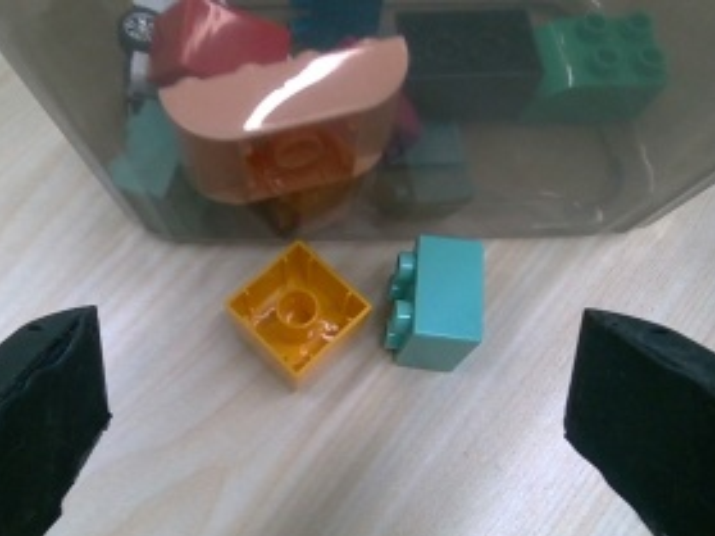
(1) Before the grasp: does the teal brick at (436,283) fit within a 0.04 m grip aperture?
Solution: Yep.
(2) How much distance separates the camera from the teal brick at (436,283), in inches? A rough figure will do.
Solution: 6
